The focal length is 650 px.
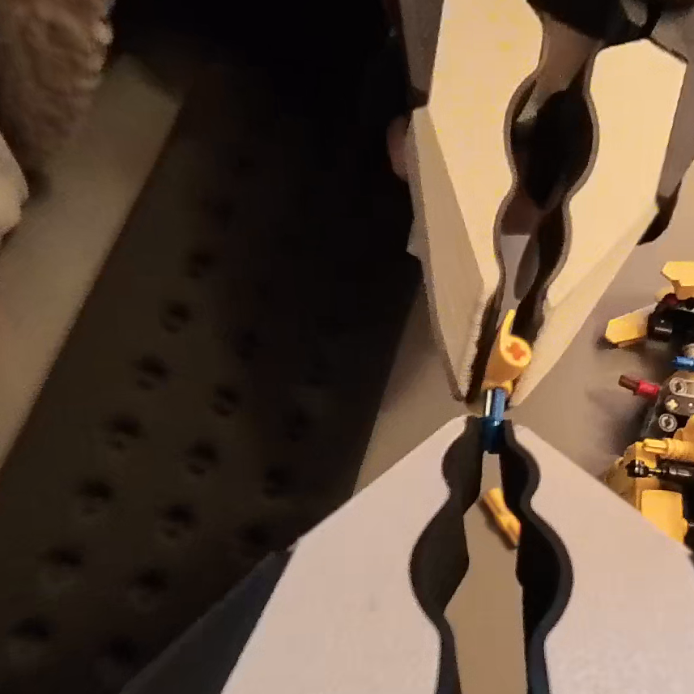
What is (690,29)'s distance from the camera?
178mm

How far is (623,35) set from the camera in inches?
7.01

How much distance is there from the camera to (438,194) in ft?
0.51

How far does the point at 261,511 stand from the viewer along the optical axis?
0.22 m

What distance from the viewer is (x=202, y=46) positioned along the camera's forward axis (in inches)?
12.82

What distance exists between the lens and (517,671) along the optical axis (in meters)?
0.21
